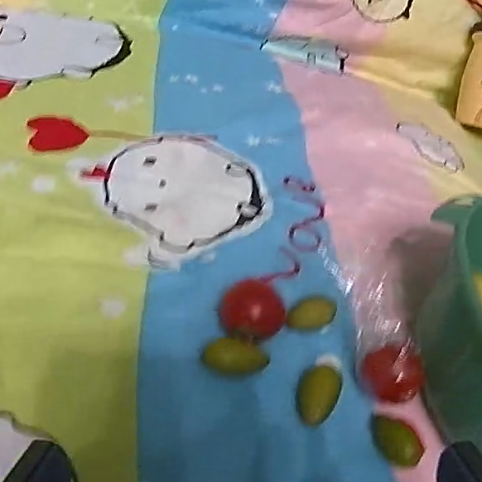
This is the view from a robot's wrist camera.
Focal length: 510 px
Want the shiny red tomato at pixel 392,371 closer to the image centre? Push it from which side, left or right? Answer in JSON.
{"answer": "right"}
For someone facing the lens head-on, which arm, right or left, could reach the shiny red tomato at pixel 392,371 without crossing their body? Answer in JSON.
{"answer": "left"}
